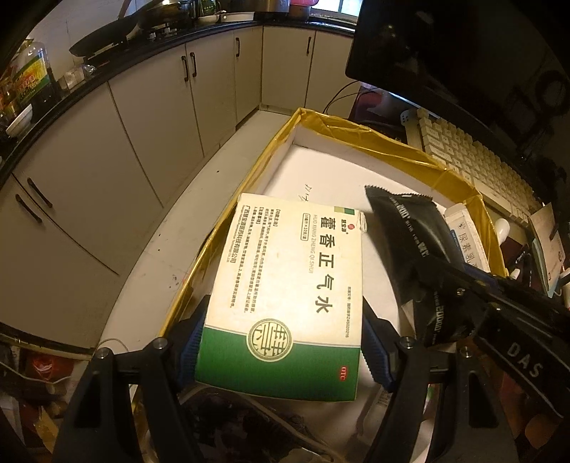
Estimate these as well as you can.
spatial distance the spot at pixel (398,394) to the spot at pixel (312,67) (cm) = 159
d(the spot at pixel (110,275), the spot at pixel (139,134)) (cm) = 58
the spot at pixel (160,248) camera depth (cm) = 91
lens-to-spot at pixel (182,88) distance (cm) = 69
shallower of the spot at pixel (407,152) and the spot at pixel (110,275) = spot at pixel (407,152)
distance camera to the spot at pixel (312,67) (cm) = 110
